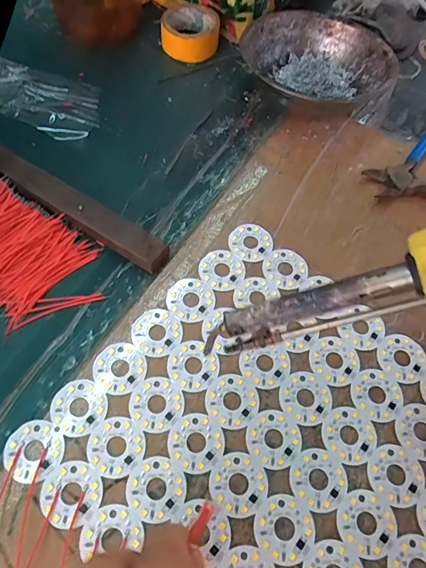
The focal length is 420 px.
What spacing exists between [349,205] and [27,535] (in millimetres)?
289

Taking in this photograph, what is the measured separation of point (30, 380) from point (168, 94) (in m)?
0.26

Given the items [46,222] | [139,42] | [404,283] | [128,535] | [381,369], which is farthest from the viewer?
[139,42]

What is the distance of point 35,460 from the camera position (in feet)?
0.73

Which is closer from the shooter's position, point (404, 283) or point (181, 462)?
point (404, 283)

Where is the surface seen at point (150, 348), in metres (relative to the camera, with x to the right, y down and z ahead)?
(-0.038, 0.039, 0.255)

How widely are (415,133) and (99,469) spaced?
36.2cm

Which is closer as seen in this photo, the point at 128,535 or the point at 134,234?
the point at 128,535

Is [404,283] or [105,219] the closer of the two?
[404,283]

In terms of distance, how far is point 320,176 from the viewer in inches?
12.95

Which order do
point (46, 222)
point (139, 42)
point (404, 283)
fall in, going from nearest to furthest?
point (404, 283) < point (46, 222) < point (139, 42)

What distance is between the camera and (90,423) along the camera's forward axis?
233 mm

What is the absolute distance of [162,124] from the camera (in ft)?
1.15

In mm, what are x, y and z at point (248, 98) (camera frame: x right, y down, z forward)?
(32, -165, 373)

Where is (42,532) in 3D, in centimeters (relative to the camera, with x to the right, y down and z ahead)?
(-8.5, 12.3, 20.9)

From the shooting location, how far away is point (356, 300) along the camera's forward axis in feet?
0.59

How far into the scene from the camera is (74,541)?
208 mm

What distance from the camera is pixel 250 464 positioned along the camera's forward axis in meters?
0.23

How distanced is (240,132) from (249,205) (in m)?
0.08

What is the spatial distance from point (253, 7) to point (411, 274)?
330mm

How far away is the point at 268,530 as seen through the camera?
0.704 feet

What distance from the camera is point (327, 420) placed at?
242 millimetres

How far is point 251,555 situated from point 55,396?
133 mm
